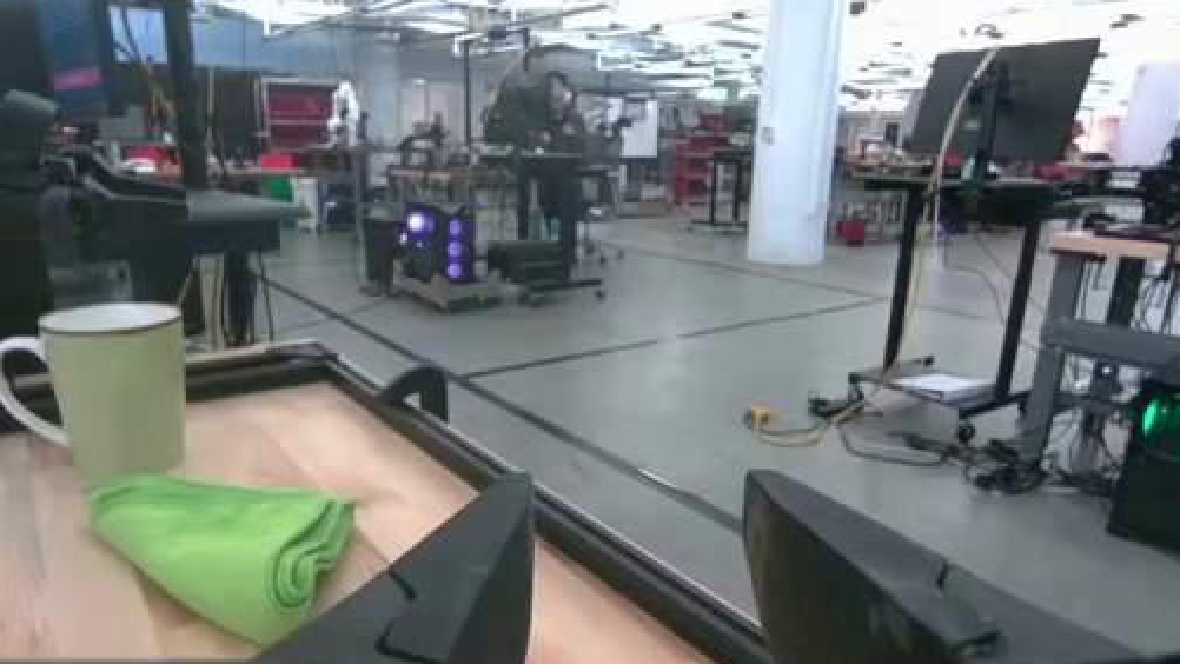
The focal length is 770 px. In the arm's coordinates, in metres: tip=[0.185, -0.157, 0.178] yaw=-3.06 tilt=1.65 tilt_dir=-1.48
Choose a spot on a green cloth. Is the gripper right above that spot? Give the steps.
Green cloth: pixel (236, 547)
Spot straight below the gripper: below the picture
Error right in the picture ≈ -0.178 m
Error up in the picture ≈ 0.275 m
Picture right, in the arm's axes = (cos(yaw), sin(yaw)) = (cos(-3.06), sin(-3.06)) = (-0.997, -0.082)
Picture up, in the arm's axes = (-sin(yaw), cos(yaw)) = (0.082, -0.997)
Move = error right · picture right + error up · picture up = -0.178 · (-0.997, -0.082) + 0.275 · (0.082, -0.997) = (0.200, -0.260) m
New position = tip + move = (0.185, -0.157) + (0.200, -0.260) = (0.385, -0.417) m
Length of the move = √(0.200² + (-0.260)²) = 0.328 m
Lined up (within 0.02 m)? 0.328 ≥ 0.02, so no
